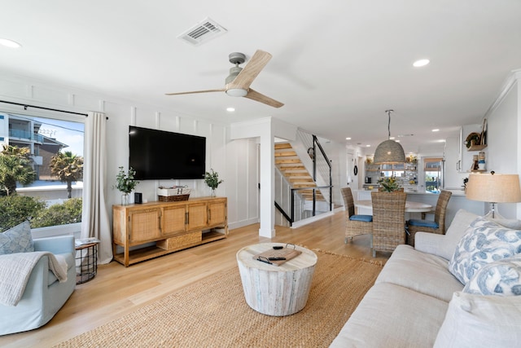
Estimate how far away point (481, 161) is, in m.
5.062
